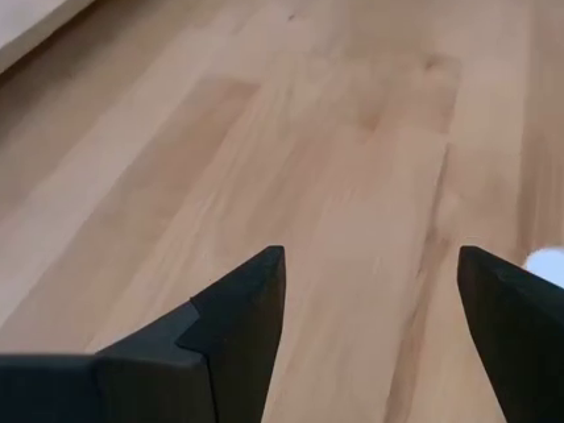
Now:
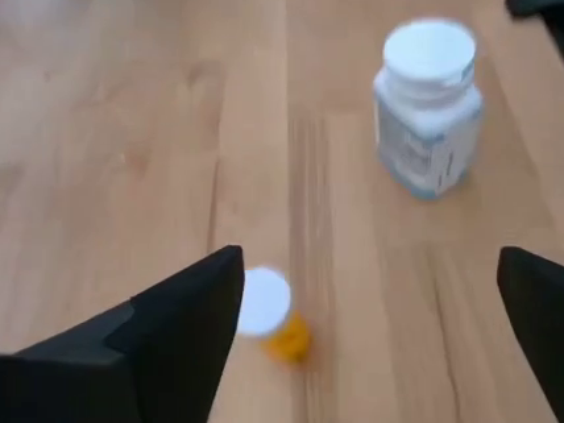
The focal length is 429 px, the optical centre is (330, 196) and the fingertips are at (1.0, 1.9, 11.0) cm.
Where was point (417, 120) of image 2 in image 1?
out of view
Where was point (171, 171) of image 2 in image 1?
[400, 140]
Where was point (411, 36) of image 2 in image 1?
out of view
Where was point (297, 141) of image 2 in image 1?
[531, 157]
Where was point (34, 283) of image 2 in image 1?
[256, 192]
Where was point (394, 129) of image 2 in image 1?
out of view
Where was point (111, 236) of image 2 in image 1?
[334, 176]
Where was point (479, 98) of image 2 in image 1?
out of view
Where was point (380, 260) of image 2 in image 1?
out of view
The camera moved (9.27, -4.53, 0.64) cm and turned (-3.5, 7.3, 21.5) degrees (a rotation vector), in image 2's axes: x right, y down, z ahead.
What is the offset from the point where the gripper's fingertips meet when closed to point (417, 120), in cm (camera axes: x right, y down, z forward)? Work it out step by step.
Same point in image 1: out of view, so can't triangulate
Estimated depth ≈ 19.0 cm
Right of the camera = (x - centre x) × depth / focal length = (417 - 330) × 19.0 / 429 = 3.9 cm
Down from the camera = (y - centre y) × depth / focal length = (120 - 196) × 19.0 / 429 = -3.4 cm
Offset = (right, down, depth) - fingertips = (3.9, -3.4, 19.0) - (1.0, 1.9, 11.0) = (2.9, -5.3, 8.0) cm
Would the fingertips close on that exact spot? no
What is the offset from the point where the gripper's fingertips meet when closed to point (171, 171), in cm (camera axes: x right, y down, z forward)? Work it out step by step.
Same point in image 1: (400, 140)
Lens distortion: small
With the camera's turn undone = (400, 140) rotated by (3.5, -7.3, -21.5) degrees = (316, 103)
Disparity in x = 316 - 171 = 145 px
Pixels from centre = 316 - 330 = -14 px
Depth = (focal length × move right - pixels from centre × move ahead) / disparity = (429 × 9.27 - (-14) × 0.64) / 145 = (3976.83 - (-8.96)) / 145 = 3985.79 / 145 = 27.5 cm
Right of the camera = (x - centre x) × depth / focal length = (171 - 330) × 27.5 / 429 = -10.2 cm
Down from the camera = (y - centre y) × depth / focal length = (171 - 196) × 27.5 / 429 = -1.6 cm
Offset = (right, down, depth) - fingertips = (-10.2, -1.6, 27.5) - (1.0, 1.9, 11.0) = (-11.2, -3.5, 16.5) cm
Would the fingertips close on that exact spot? no
